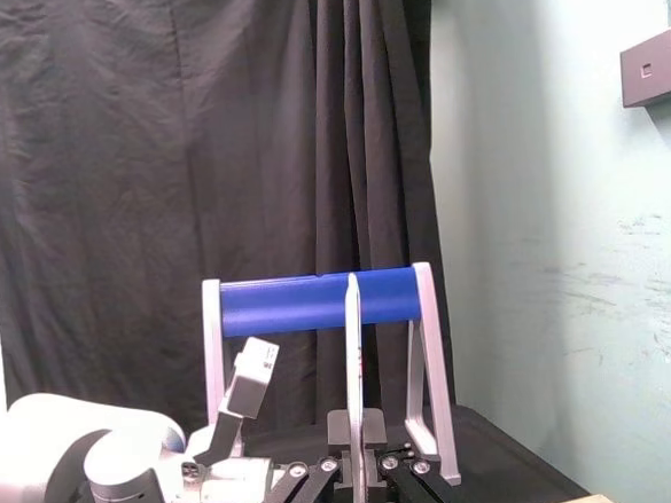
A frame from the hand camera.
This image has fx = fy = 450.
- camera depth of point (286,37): 1.226 m
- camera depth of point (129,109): 1.250 m
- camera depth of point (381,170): 0.928 m
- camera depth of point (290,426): 1.209 m
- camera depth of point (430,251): 0.935 m
